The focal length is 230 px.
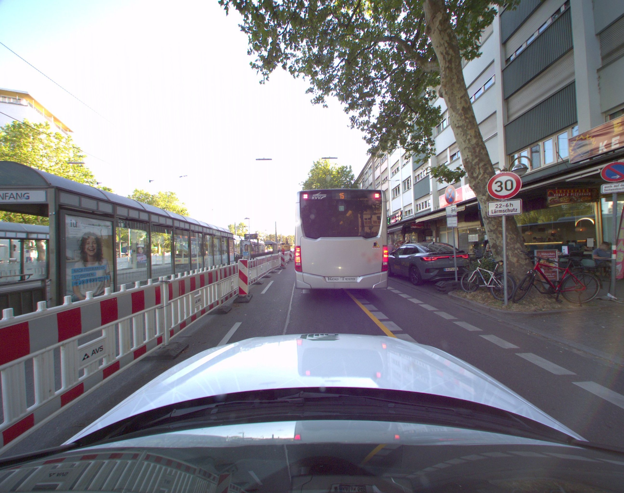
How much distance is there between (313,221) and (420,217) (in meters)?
14.1

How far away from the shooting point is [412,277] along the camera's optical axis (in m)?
9.15

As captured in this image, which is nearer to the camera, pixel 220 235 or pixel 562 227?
pixel 220 235

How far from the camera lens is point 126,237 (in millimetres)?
2736

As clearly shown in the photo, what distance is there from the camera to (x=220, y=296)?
251 inches

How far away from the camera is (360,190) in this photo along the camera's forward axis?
6.26m

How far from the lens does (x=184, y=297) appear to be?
4044 mm

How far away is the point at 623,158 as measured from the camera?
5.96 m

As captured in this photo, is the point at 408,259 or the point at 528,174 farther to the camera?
the point at 528,174

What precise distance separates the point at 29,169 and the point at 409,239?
2536 cm

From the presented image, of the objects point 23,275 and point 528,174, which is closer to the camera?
point 528,174

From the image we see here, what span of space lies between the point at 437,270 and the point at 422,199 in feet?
49.8

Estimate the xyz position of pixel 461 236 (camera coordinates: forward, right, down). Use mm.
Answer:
(16398, 10179, -620)

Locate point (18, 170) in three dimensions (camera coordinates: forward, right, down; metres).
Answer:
(4.35, -5.55, -1.38)

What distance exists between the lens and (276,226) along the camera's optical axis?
195 feet

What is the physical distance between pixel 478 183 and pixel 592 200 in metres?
6.47

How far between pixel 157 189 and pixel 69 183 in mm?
3798

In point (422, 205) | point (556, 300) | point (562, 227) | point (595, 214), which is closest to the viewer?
point (556, 300)

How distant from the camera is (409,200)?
79.9 feet

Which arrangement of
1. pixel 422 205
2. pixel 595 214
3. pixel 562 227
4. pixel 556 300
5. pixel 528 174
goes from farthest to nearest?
pixel 422 205, pixel 562 227, pixel 528 174, pixel 595 214, pixel 556 300

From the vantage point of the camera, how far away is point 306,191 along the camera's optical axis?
20.6 feet

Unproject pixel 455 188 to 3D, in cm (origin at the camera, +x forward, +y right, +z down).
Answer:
(691, 412, -165)

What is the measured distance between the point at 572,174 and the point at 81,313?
13.4 m
